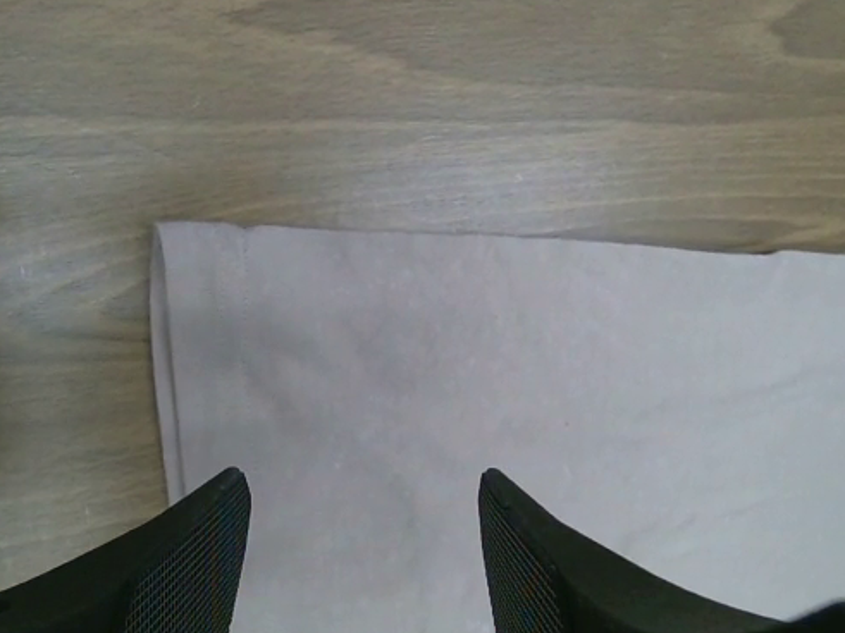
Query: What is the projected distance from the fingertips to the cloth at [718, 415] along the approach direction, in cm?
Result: 8.4 centimetres ahead.
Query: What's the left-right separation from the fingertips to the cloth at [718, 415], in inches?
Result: 5.4 inches right.
